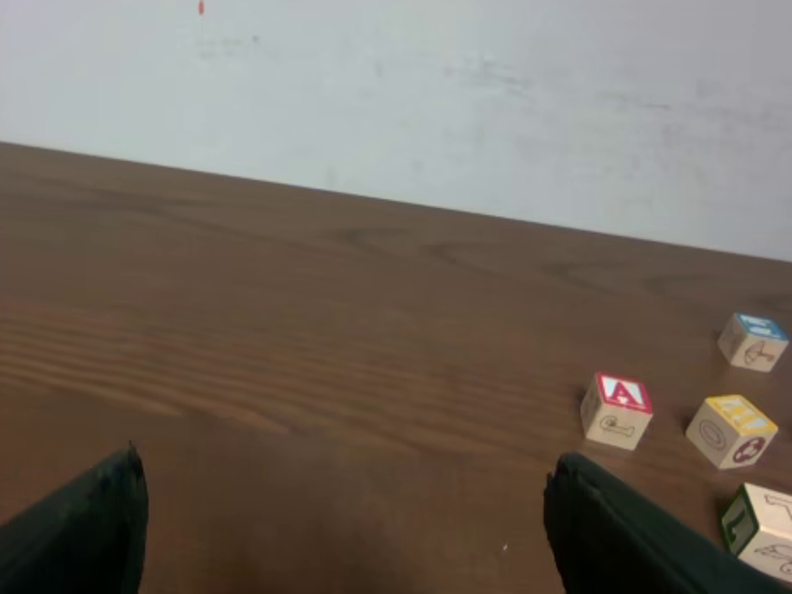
Q: In the wrist camera, up or down from the end effector centerline, how far is the block at x=773, y=533 in centimetres?
A: 15.0 cm down
Q: How far do the fingertips need to slide left or right to match up with the block at x=773, y=533 in centimetres?
A: 20.0 cm right
